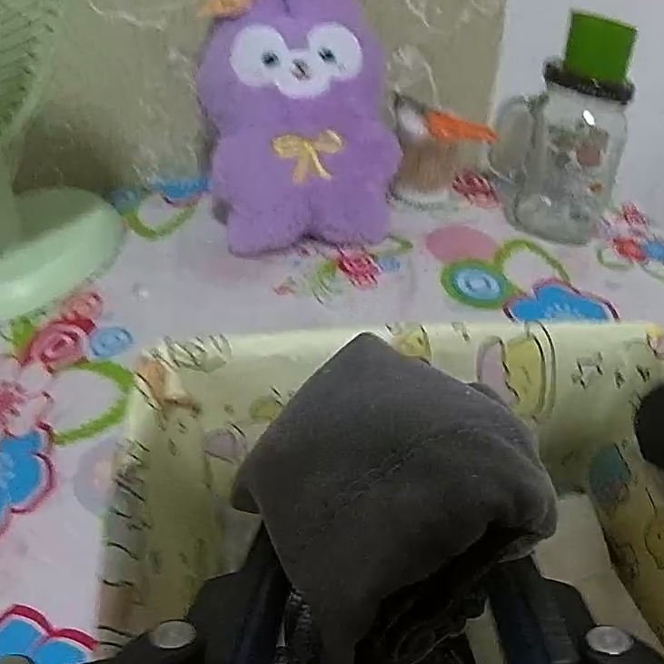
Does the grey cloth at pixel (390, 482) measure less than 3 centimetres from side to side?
Nope.
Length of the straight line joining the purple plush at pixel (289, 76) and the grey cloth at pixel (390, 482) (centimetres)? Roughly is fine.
Approx. 33 centimetres.
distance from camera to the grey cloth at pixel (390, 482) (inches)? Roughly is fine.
Approx. 4 inches.
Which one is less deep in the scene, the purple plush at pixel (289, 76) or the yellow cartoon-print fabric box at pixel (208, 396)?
The yellow cartoon-print fabric box.
